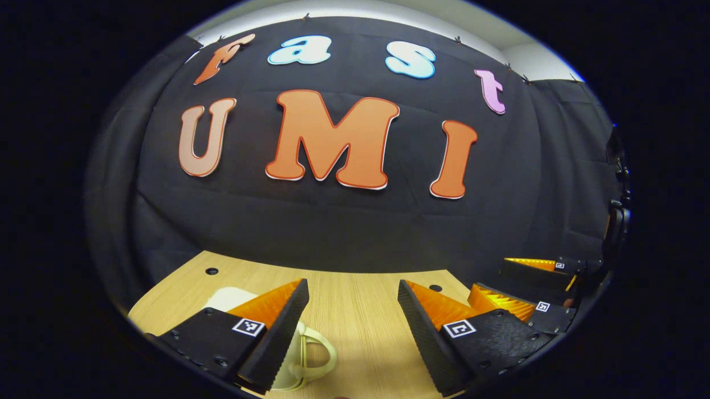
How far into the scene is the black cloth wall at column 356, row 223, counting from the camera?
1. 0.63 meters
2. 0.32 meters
1.
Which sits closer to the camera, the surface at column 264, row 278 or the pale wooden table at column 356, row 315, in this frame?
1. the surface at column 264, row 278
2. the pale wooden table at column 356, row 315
2.
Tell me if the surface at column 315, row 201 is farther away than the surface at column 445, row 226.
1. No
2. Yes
1.
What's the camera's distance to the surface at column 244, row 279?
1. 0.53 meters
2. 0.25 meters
1.
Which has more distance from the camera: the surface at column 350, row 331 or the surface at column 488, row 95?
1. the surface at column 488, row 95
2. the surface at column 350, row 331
1.
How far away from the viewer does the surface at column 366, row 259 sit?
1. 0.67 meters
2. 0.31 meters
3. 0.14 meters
1.
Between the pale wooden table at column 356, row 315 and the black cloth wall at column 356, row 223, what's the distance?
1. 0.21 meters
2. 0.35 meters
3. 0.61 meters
2.
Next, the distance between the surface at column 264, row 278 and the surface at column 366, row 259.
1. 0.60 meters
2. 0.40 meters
2.
